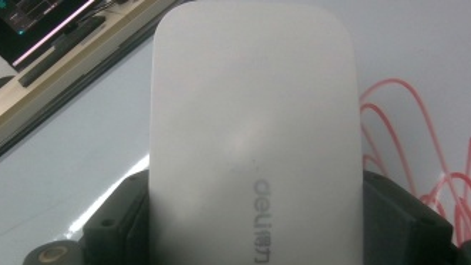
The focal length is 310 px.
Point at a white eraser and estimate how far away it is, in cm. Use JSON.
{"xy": [232, 187], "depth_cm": 8.7}
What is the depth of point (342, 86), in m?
0.089
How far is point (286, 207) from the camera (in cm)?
8.7
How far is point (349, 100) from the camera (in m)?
0.089
